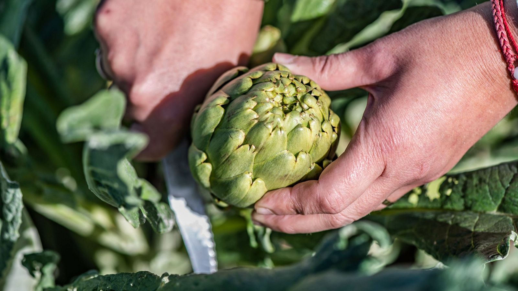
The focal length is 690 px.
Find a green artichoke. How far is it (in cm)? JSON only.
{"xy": [261, 133], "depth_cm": 34.5}
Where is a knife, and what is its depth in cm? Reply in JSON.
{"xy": [189, 211], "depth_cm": 40.9}
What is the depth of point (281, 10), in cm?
48.3
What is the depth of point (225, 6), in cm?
42.1
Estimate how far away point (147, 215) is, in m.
0.370
